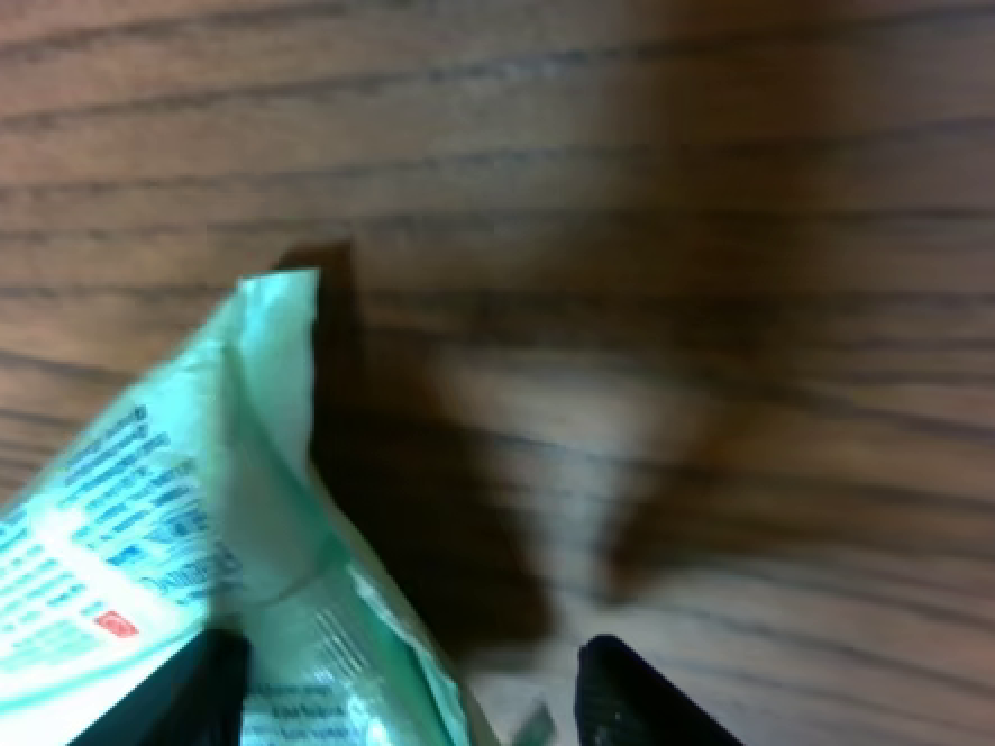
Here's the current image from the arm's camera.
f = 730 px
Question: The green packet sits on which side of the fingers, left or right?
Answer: Left.

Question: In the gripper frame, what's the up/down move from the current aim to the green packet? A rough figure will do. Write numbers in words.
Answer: Up two centimetres.

